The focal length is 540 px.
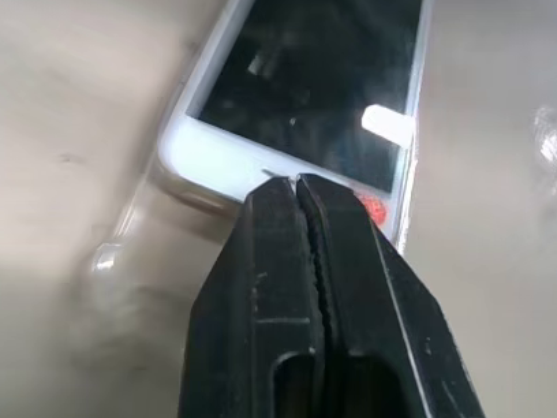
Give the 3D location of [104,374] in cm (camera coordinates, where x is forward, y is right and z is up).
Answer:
(9.1, -3.0, -2.8)

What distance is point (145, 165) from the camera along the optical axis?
0.390ft

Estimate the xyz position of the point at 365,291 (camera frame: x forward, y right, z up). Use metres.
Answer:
(0.066, 0.010, -0.010)

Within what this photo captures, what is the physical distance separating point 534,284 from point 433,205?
0.031 m

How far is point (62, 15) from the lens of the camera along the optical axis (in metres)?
0.137

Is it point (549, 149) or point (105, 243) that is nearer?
point (105, 243)

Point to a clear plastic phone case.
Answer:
(129, 257)

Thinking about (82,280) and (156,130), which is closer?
(82,280)

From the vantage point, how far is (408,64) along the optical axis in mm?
155

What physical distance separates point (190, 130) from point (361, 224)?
5.7 cm

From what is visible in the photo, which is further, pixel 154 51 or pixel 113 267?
pixel 154 51

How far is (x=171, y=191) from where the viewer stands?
116 millimetres

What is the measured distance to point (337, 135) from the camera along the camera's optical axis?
13.1cm

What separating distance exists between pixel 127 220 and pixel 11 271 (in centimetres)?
2.4

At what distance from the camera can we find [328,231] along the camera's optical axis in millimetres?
73

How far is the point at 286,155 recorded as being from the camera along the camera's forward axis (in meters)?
0.123

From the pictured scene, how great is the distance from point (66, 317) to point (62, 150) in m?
0.039

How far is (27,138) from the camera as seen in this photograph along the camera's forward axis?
0.115m
